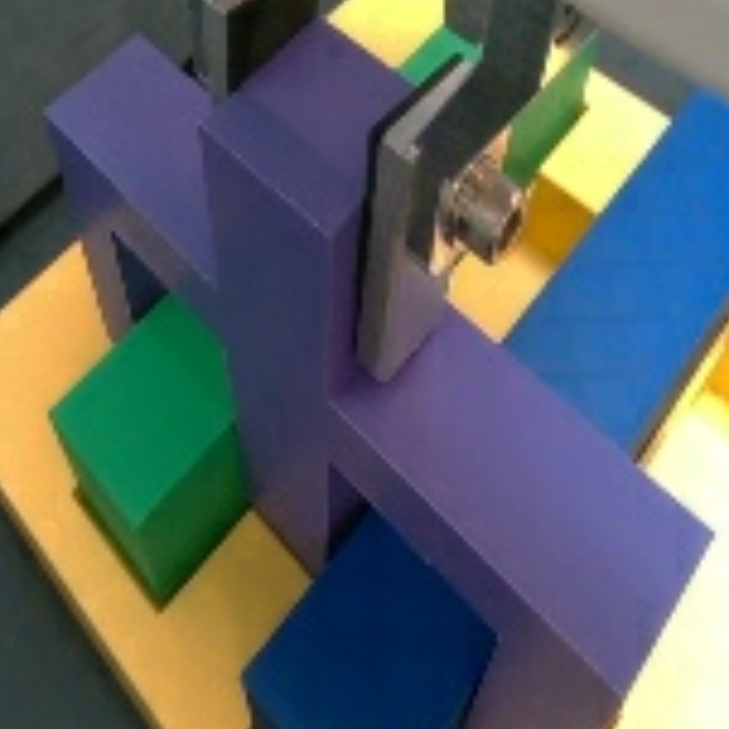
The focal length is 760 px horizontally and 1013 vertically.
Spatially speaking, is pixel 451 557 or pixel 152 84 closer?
pixel 451 557

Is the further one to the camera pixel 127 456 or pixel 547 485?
pixel 127 456

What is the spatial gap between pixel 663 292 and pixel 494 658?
9.9cm

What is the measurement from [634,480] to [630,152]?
0.515 feet

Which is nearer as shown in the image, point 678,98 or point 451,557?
point 451,557

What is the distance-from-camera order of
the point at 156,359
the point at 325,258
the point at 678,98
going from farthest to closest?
the point at 678,98
the point at 156,359
the point at 325,258

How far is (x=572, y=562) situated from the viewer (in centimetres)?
13.2

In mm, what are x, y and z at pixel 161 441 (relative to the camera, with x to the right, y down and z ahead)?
(-49, 14, 179)

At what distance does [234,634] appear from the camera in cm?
19.0

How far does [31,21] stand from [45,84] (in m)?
0.020

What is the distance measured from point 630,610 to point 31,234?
0.281m

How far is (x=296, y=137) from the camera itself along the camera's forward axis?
0.415 feet

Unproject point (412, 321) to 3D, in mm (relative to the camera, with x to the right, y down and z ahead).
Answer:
(8, -6, 139)

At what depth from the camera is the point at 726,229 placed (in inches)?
8.71

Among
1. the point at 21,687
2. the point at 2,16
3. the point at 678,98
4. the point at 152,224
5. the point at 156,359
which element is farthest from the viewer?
the point at 678,98

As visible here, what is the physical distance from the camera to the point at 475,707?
0.169 meters

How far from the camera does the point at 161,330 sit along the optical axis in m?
0.192

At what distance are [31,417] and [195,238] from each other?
9.0 centimetres

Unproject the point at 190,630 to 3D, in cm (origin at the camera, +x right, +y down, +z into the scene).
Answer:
(-4.5, 5.2, 19.0)

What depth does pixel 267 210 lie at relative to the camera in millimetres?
124

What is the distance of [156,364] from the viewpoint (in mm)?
188

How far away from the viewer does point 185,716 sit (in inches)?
7.08

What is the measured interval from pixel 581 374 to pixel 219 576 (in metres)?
0.101
